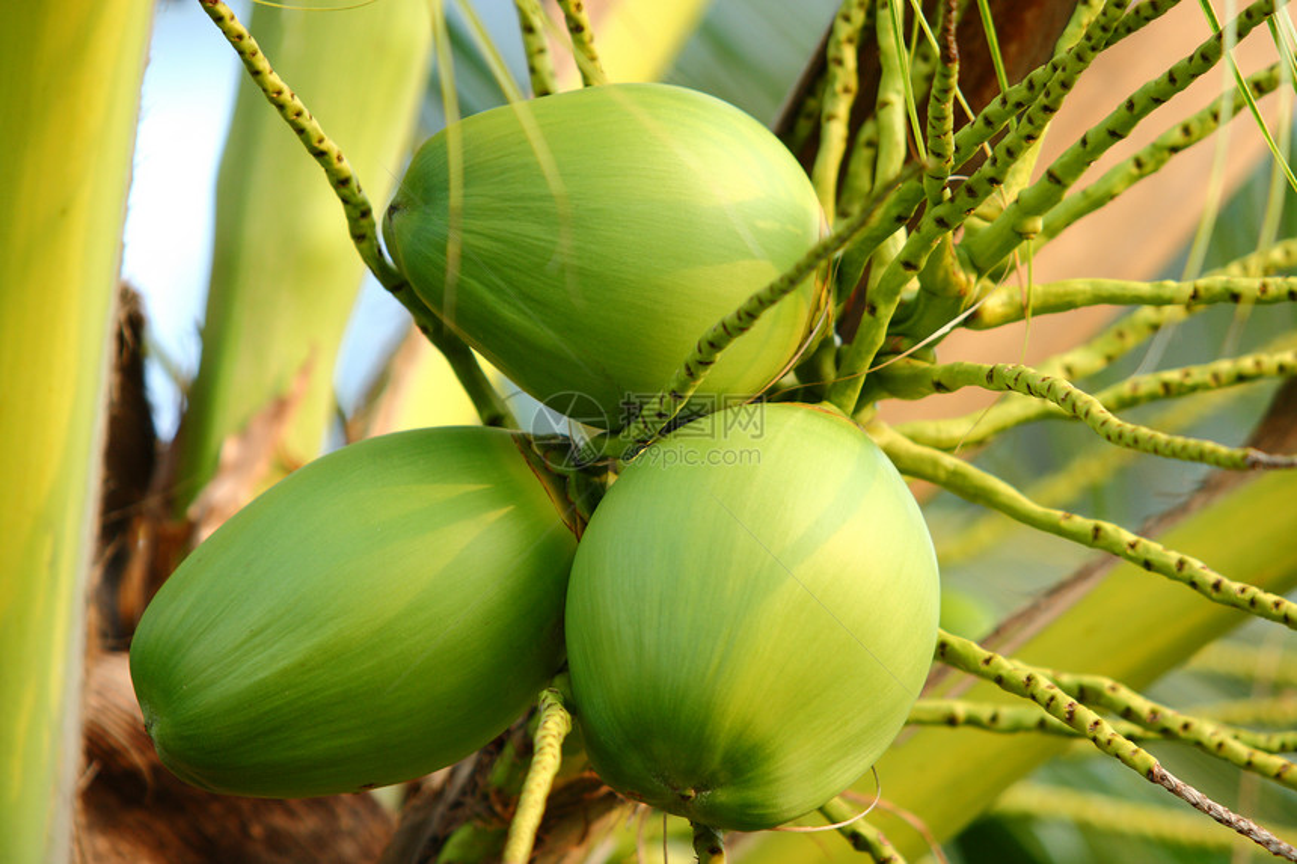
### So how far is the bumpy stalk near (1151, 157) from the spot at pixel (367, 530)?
41.5 cm

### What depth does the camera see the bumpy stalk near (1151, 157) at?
81.5 cm

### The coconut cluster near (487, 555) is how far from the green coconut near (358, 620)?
6.8 cm

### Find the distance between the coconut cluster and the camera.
79.8 cm

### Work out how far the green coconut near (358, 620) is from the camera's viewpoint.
77.5 cm

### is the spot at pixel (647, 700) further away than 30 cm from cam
yep

